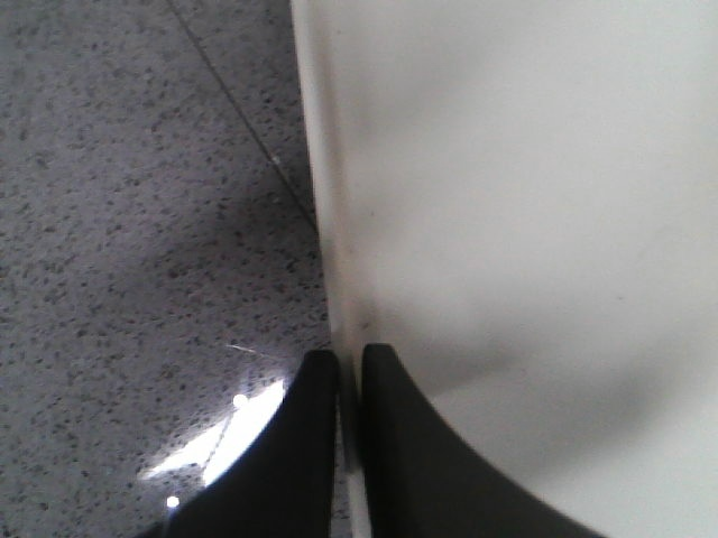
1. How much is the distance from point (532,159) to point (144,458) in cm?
16 centimetres
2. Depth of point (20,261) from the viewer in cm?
21 centimetres
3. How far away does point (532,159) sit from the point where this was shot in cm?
15 centimetres
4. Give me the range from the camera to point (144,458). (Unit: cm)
19 centimetres
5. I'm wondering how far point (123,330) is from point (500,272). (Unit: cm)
14 centimetres
